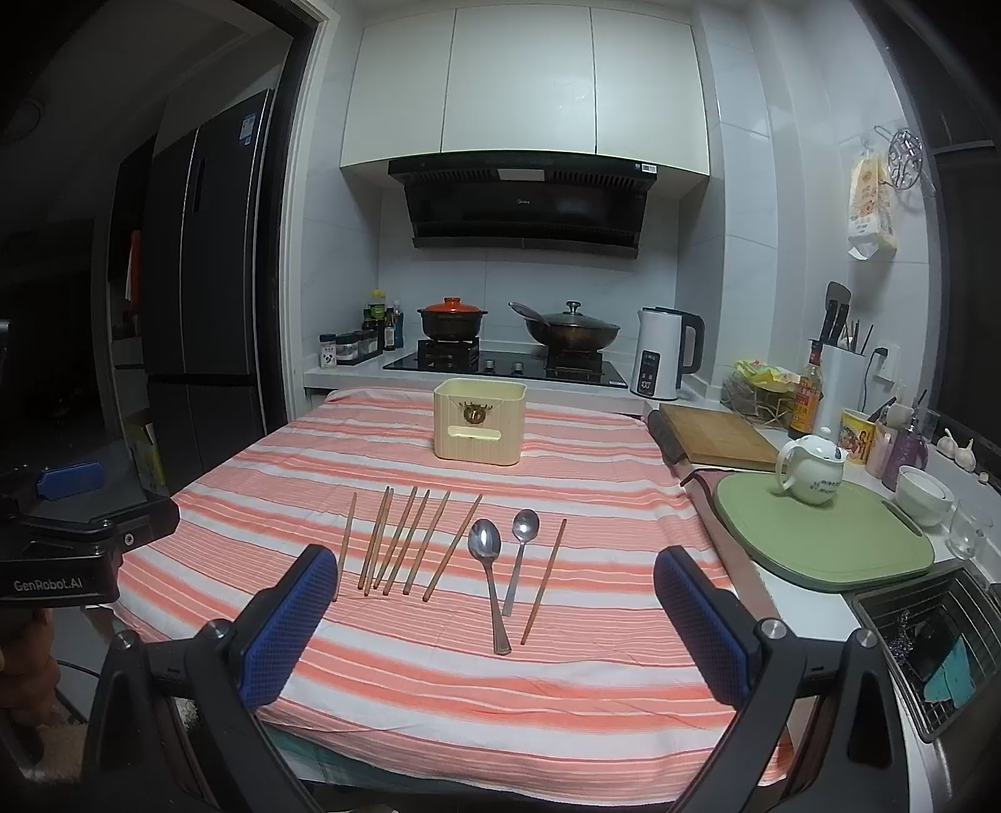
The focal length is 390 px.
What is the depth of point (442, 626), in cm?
34.4
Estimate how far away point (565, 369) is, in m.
1.215
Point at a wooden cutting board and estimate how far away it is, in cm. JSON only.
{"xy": [714, 438], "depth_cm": 64.5}
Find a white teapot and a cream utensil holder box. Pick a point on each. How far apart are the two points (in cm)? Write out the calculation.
White teapot: at (814, 461), depth: about 39.9 cm
Cream utensil holder box: at (477, 416), depth: about 67.2 cm
Offset across the image: about 48.3 cm
Depth offset = 67.2 - 39.9 = 27.3 cm
Straight-line distance = sqrt(offset across the image^2 + depth offset^2) = sqrt(48.3^2 + 27.3^2) = 55.5 cm
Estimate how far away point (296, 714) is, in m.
0.221
